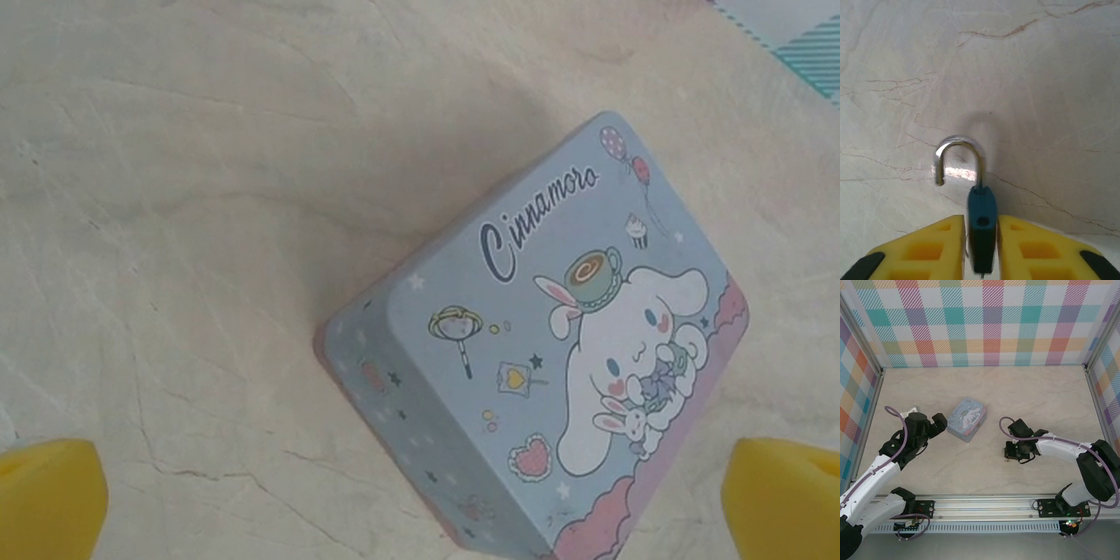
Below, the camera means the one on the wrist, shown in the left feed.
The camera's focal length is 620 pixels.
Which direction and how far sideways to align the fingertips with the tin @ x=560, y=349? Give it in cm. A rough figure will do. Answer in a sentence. Lining my fingers up with the tin @ x=560, y=349 takes a sideways move of 6 centimetres to the right.
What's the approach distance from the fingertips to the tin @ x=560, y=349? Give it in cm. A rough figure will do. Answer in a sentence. The axial distance from the jaws to the tin @ x=560, y=349 is 13 centimetres.
